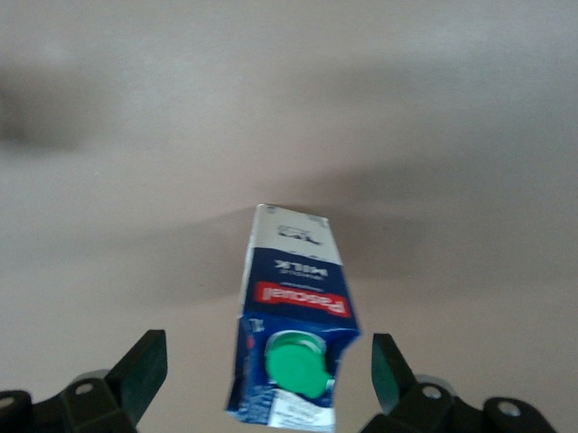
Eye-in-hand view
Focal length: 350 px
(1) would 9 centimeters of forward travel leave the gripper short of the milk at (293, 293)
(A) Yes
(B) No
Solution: (B) No
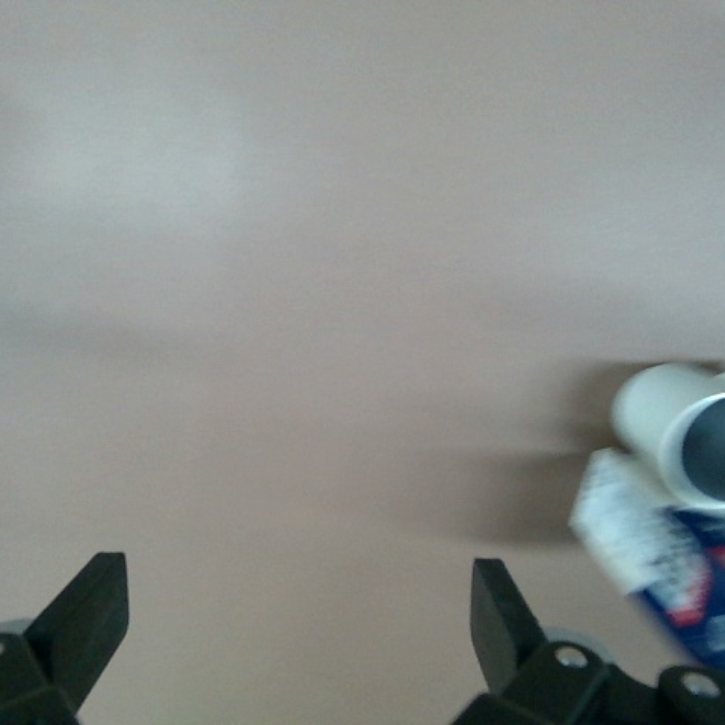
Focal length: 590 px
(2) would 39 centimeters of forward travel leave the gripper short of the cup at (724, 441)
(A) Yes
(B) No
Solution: (B) No
